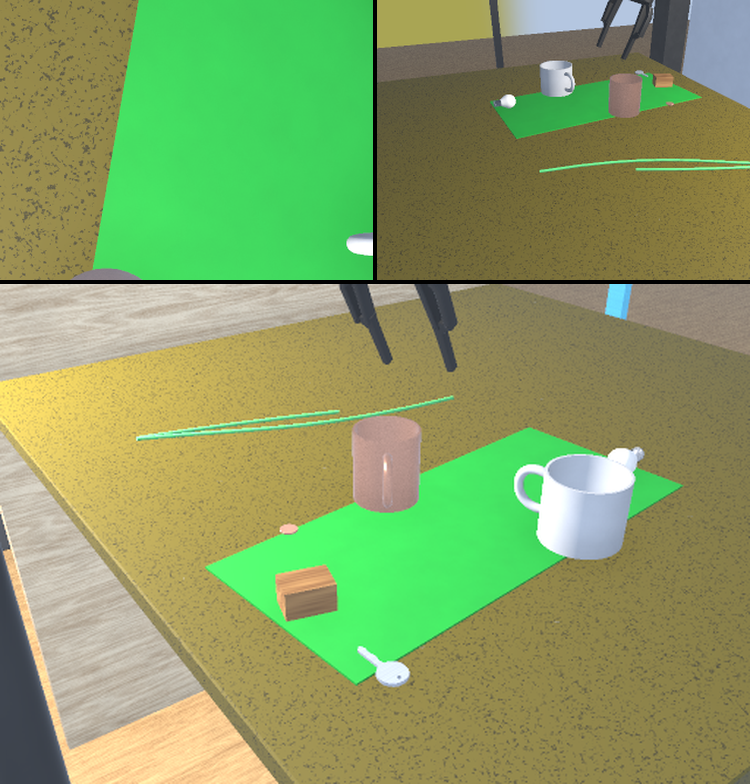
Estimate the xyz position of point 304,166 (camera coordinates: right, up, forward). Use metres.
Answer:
(0.075, -0.017, 0.362)

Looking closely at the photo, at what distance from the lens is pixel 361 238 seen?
1.034 ft

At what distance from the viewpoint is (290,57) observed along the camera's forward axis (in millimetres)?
368

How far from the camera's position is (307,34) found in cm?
37.2

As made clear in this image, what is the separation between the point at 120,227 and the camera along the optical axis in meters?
0.333

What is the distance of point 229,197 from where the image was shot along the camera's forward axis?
0.349 m

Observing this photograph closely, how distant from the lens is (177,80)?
35.0cm

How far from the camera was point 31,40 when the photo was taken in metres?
0.335

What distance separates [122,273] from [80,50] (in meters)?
0.139

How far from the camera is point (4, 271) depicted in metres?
0.317

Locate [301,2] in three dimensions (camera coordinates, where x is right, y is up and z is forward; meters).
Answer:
(0.074, 0.089, 0.374)

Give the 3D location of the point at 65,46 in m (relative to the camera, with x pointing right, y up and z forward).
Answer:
(-0.075, 0.058, 0.339)

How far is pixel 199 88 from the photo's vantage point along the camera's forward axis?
35.3cm

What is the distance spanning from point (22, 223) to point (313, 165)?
0.610 ft
